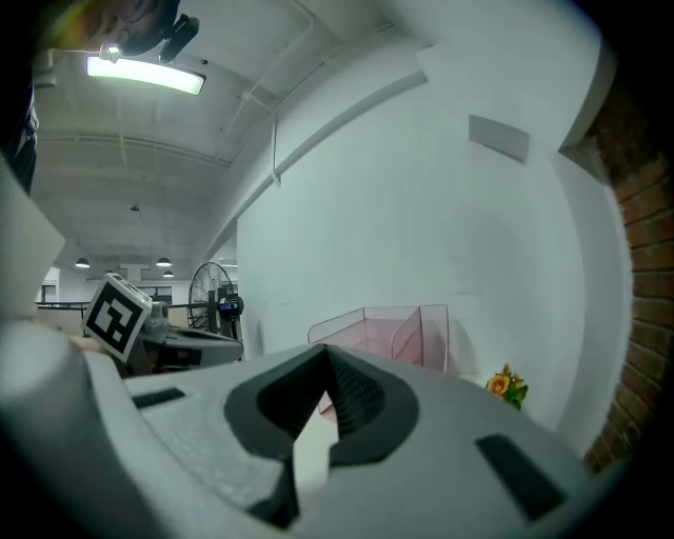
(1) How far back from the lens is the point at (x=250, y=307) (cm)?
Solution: 148.3 centimeters or so.
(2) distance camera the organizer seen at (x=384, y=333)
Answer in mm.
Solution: Close to 581 millimeters.
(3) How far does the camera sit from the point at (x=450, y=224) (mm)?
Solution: Approximately 479 millimeters.
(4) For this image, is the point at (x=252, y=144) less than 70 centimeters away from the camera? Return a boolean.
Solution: False
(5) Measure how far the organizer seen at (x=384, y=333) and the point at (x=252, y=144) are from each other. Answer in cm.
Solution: Estimated: 245.9 centimeters.
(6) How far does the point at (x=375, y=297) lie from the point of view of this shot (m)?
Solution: About 0.661 meters.
